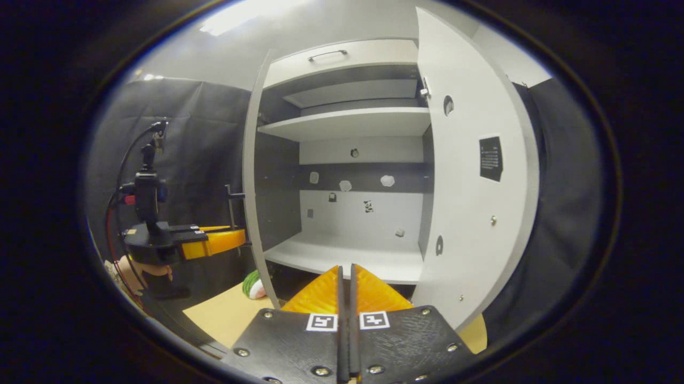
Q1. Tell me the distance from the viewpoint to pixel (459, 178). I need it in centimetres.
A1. That's 19.9 cm.

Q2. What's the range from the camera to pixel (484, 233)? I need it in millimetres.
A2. Pixel (484, 233) sits about 119 mm away.

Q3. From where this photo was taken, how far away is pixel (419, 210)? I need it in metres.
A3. 0.595 m from the camera.

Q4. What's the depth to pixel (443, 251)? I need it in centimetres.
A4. It's about 23.8 cm away.

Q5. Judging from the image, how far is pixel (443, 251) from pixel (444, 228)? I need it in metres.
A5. Somewhere around 0.045 m.

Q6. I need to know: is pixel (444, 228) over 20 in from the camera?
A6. No

